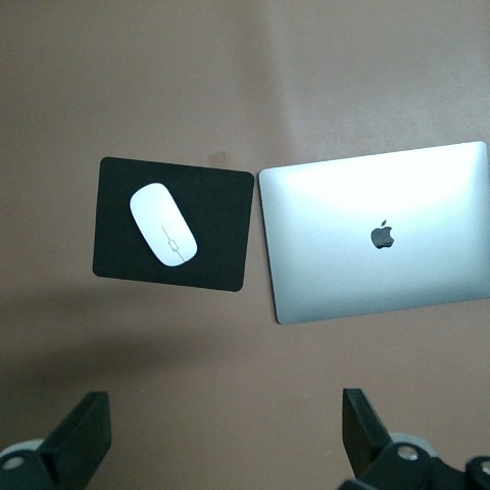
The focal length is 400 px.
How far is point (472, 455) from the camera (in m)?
0.561
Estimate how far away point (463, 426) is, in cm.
55.7
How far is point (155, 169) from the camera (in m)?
0.523
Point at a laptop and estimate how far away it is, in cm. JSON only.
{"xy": [376, 234], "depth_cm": 52.5}
